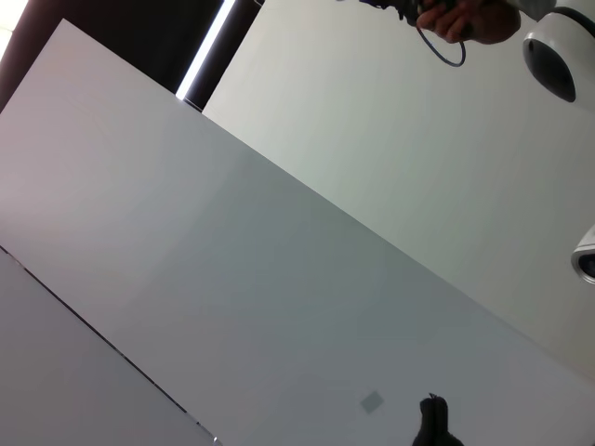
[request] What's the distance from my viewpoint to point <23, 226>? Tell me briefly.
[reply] In camera coordinates, point <23, 226> has a depth of 939 millimetres.
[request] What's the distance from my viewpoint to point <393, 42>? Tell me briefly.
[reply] In camera coordinates, point <393, 42> has a depth of 2075 millimetres.
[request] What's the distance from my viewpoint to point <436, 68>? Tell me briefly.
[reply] In camera coordinates, point <436, 68> has a depth of 2011 millimetres.
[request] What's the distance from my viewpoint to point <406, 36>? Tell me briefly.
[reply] In camera coordinates, point <406, 36> has a depth of 2064 millimetres.
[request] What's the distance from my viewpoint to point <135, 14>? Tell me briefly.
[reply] In camera coordinates, point <135, 14> has a depth of 2710 millimetres.
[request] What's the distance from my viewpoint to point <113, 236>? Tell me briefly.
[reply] In camera coordinates, point <113, 236> has a depth of 899 millimetres.
